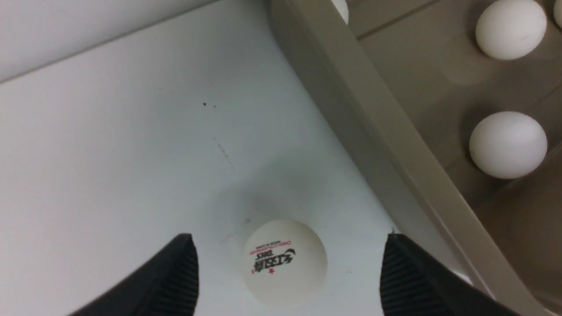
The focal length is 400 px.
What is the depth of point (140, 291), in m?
0.08
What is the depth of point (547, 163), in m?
0.26
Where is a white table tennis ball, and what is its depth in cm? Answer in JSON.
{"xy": [508, 138], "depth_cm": 22.4}
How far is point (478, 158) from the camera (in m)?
0.24
